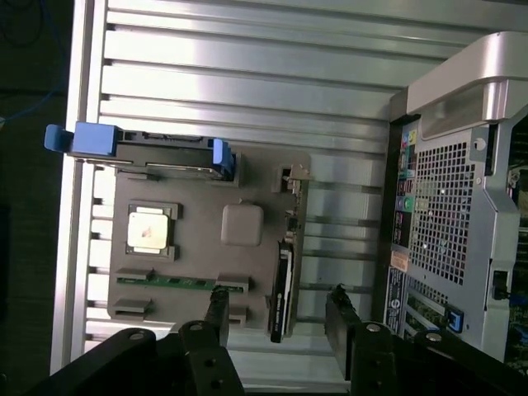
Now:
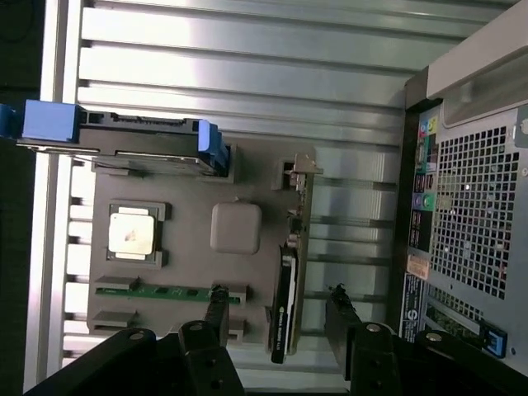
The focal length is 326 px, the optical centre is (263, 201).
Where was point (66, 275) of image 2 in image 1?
[88, 267]
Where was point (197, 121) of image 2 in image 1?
[212, 139]
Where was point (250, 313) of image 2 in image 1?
[252, 302]
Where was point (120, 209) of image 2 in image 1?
[138, 208]
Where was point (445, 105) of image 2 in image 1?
[423, 120]
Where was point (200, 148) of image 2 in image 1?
[214, 161]
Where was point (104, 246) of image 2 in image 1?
[123, 241]
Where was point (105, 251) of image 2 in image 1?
[124, 245]
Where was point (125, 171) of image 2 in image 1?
[144, 175]
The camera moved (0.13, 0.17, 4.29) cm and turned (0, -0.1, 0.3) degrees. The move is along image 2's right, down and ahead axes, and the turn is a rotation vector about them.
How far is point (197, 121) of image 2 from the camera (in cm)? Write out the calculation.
Same point in image 1: (212, 139)
Lens distortion: small
Corrected for the turn = (212, 139) rotated by (0, 0.1, -0.3) degrees = (212, 139)
Shift in y = 139 − 121 = 18 px
Pixels from centre = 139 − 201 = -62 px
Depth = (focal length × move down − pixels from centre × move ahead) ÷ shift = (326 × 0.17 − (-62) × 4.29) ÷ 18 = (55.42 − (-265.98)) ÷ 18 = 321.4 ÷ 18 = 17.9 cm
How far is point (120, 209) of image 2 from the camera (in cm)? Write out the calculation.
Same point in image 1: (138, 208)
Lens distortion: small
Corrected for the turn = (138, 208) rotated by (0, 0.1, -0.3) degrees = (139, 209)
Shift in x = 139 − 120 = 19 px
Pixels from centre = 139 − 263 = -124 px
Depth = (focal length × move right − pixels from centre × move ahead) ÷ shift = (326 × 0.13 − (-124) × 4.29) ÷ 19 = (42.38 − (-531.96)) ÷ 19 = 574.34 ÷ 19 = 30.2 cm
